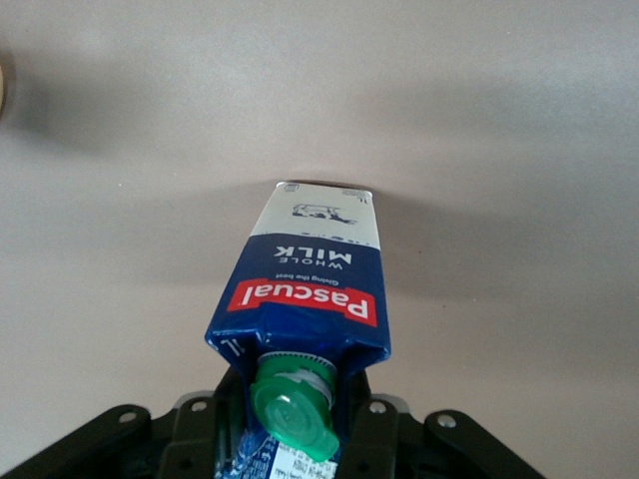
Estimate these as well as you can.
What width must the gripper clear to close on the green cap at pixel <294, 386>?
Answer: 1.1 in
